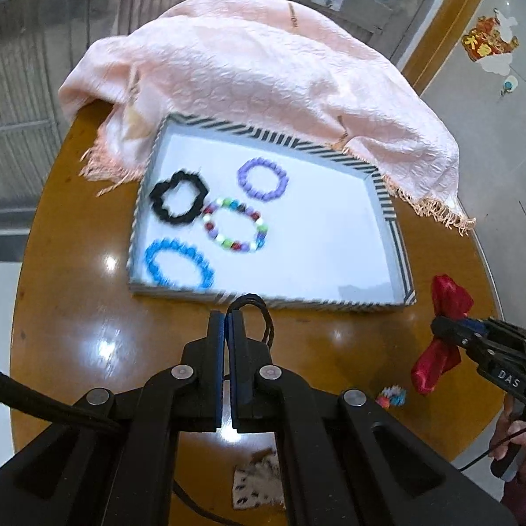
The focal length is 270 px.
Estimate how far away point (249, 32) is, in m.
0.348
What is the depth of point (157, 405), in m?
0.062
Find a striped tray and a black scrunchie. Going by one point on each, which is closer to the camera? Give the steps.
Striped tray: at (333, 250), depth ≈ 31.8 cm
Black scrunchie: at (160, 188), depth ≈ 27.9 cm
Compare the depths: 27.9 < 31.8
Answer: black scrunchie
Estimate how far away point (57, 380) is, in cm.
18.6
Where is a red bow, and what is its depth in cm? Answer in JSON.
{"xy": [453, 302], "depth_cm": 17.3}
